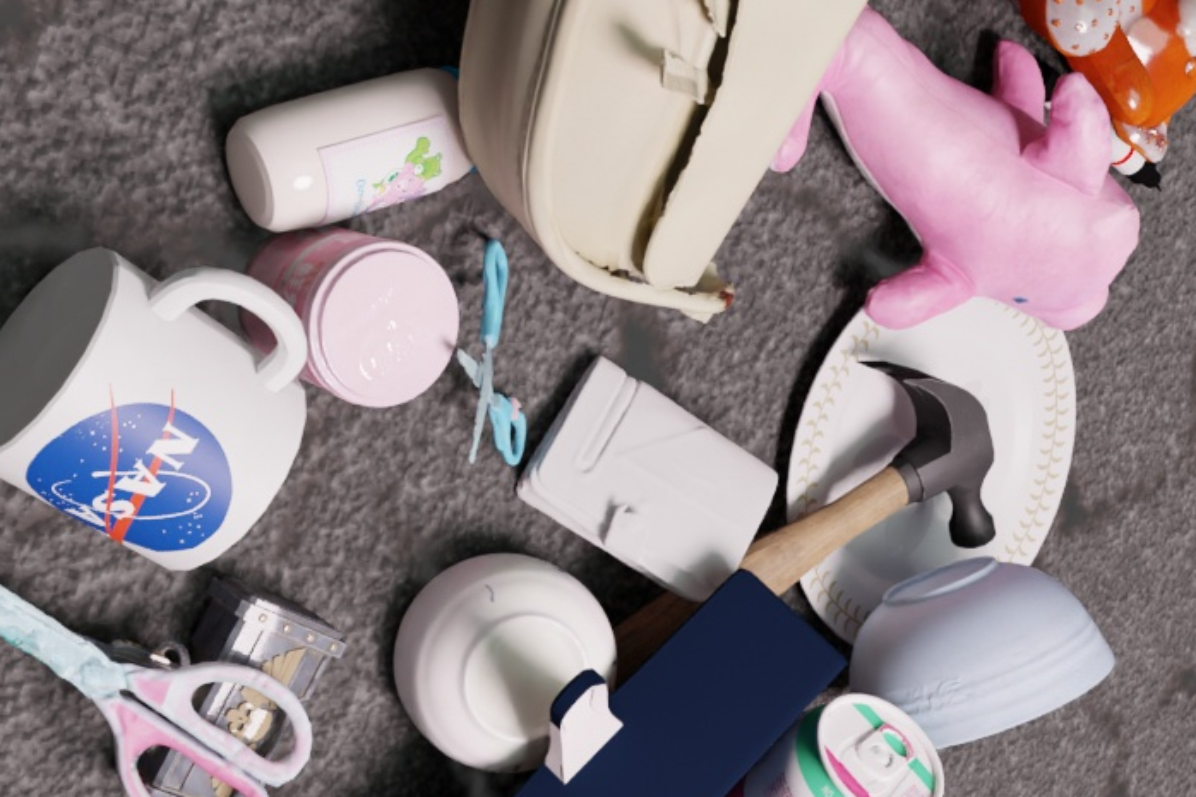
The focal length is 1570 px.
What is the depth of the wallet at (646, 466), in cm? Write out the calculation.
Edge pixels: (552, 421), (749, 546)
Actual size across the line of sight ~ 11.4 cm
Size in pixels = sqrt((749 - 552)**2 + (546 - 421)**2) = 233 px
Distance from the camera = focal length * actual size / size in pixels = 1570 * 11.4 / 233 = 76.8 cm
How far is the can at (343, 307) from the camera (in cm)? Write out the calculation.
Edge pixels: (251, 276), (448, 277)
Actual size across the line of sight ~ 8.2 cm
Size in pixels = sqrt((448 - 251)**2 + (277 - 276)**2) = 197 px
Distance from the camera = focal length * actual size / size in pixels = 1570 * 8.2 / 197 = 65.4 cm
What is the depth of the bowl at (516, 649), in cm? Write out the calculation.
Edge pixels: (393, 659), (614, 659)
Actual size across the line of sight ~ 10.4 cm
Size in pixels = 614 - 393 = 221 px
Distance from the camera = focal length * actual size / size in pixels = 1570 * 10.4 / 221 = 73.9 cm
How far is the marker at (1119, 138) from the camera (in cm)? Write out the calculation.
Edge pixels: (1039, 112), (1160, 172)
Actual size across the line of sight ~ 8.2 cm
Size in pixels = sqrt((1160 - 1039)**2 + (172 - 112)**2) = 135 px
Distance from the camera = focal length * actual size / size in pixels = 1570 * 8.2 / 135 = 95.4 cm
